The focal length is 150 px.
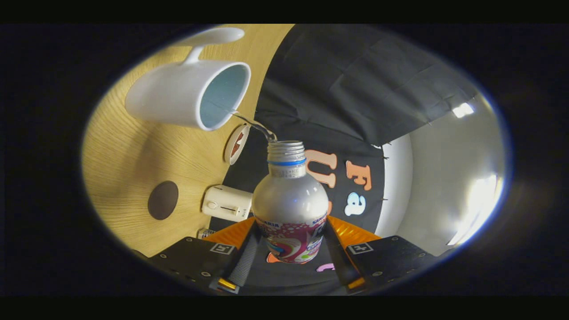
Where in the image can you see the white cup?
(186, 91)

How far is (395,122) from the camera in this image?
793mm

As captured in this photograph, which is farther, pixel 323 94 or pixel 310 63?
pixel 323 94

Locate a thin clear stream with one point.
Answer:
(253,123)

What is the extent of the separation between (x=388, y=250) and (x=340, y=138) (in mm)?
1087

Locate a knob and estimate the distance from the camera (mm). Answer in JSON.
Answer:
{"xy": [212, 205], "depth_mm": 431}

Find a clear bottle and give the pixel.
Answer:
(290, 209)

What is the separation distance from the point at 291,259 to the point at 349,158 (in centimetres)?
105.7

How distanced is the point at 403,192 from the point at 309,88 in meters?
1.674

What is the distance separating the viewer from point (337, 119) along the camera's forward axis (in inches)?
36.23

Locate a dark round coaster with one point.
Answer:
[163, 200]

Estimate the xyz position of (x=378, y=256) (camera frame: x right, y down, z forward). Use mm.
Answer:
(54, 63, 58)

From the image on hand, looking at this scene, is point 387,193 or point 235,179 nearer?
point 235,179

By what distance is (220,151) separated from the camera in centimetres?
44.1

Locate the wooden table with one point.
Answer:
(129, 151)

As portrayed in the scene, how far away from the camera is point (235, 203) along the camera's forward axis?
461 millimetres

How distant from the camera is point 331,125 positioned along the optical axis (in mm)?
989

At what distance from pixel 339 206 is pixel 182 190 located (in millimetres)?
941

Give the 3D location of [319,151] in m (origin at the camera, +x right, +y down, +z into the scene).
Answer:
(0.215, -0.115, 1.009)

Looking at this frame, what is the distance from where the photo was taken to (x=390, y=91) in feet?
1.903

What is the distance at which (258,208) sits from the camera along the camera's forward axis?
108 millimetres

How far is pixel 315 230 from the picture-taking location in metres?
0.109

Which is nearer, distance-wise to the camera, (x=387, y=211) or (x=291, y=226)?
(x=291, y=226)
